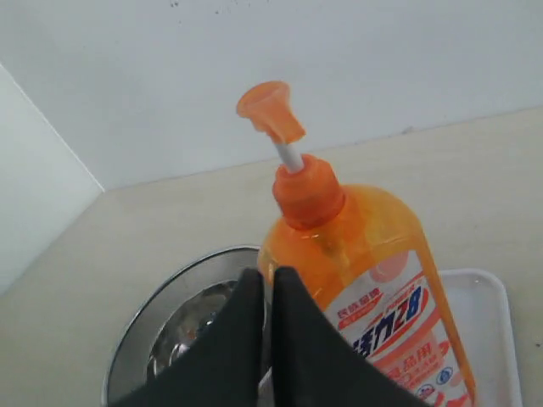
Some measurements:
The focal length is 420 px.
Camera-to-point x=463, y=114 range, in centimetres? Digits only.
63.0
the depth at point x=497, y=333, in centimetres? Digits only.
36.3
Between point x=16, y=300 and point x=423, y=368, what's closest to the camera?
point x=423, y=368
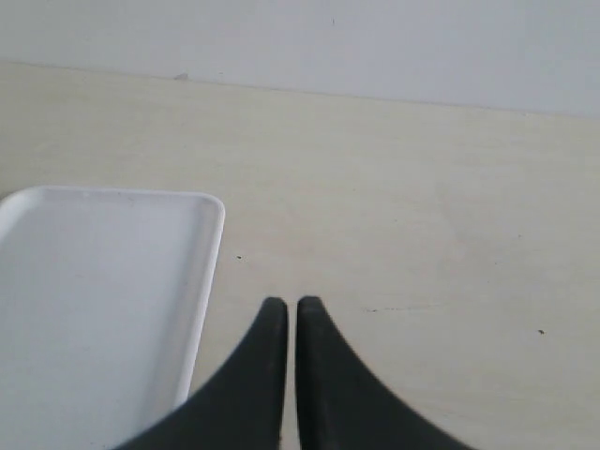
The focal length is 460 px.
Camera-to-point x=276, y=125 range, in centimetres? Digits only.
59.2
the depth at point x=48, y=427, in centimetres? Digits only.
26.9
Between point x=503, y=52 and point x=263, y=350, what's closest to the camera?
point x=263, y=350
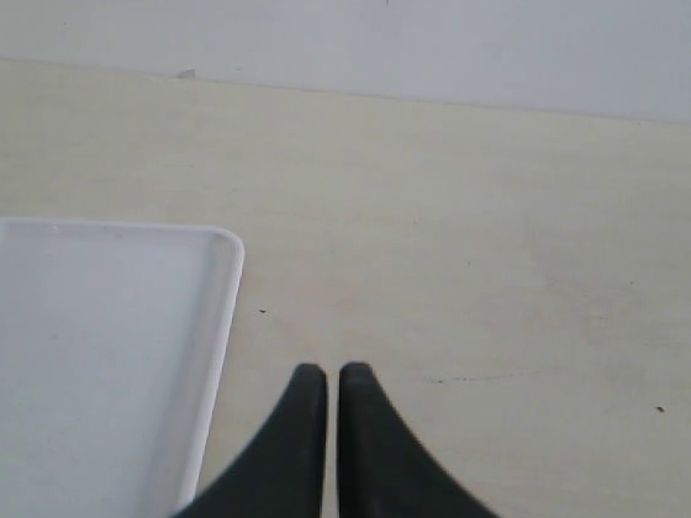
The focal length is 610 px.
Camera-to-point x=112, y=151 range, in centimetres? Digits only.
53.9
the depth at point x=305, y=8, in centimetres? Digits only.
62.7
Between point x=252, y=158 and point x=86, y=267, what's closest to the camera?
point x=86, y=267
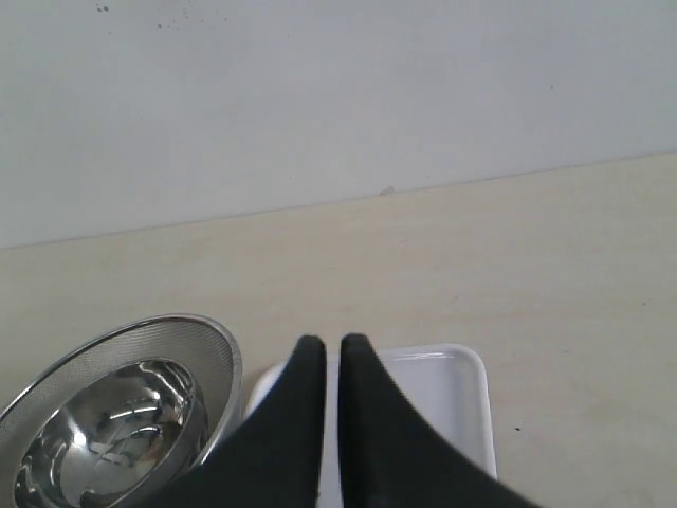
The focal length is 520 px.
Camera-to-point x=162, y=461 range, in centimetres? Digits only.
33.5
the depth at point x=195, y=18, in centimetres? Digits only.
63.2
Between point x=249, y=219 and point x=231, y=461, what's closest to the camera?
point x=231, y=461
